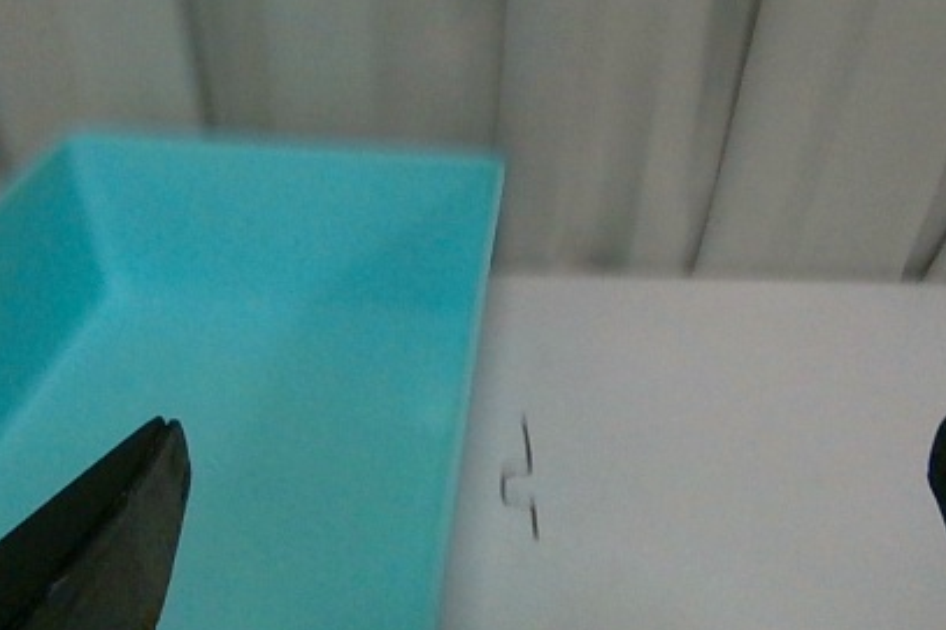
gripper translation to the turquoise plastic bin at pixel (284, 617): Left: 3 in / down: 10 in / forward: 7 in
